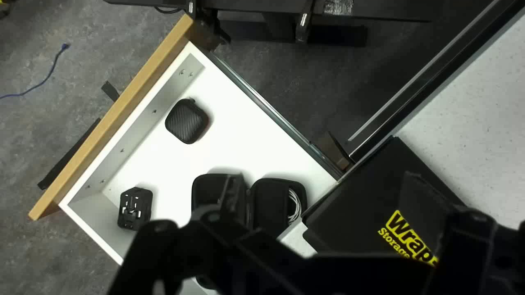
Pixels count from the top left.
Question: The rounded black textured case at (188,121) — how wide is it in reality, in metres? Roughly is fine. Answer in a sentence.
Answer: To fit around the rounded black textured case at (188,121), the fingers should spread 0.08 metres.

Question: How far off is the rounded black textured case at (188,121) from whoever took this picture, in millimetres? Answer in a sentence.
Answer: Seen from the camera, the rounded black textured case at (188,121) lies at a depth of 571 millimetres.

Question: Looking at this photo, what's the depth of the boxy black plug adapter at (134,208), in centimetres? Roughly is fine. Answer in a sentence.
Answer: Relative to the camera, the boxy black plug adapter at (134,208) sits at a depth of 62 centimetres.

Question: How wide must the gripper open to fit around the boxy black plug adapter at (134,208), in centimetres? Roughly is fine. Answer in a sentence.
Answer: The physical width of the boxy black plug adapter at (134,208) comes out to 6 centimetres.

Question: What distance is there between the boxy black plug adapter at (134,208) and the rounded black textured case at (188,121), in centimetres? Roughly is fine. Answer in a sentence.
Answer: The 3D distance between the boxy black plug adapter at (134,208) and the rounded black textured case at (188,121) comes to 22 centimetres.

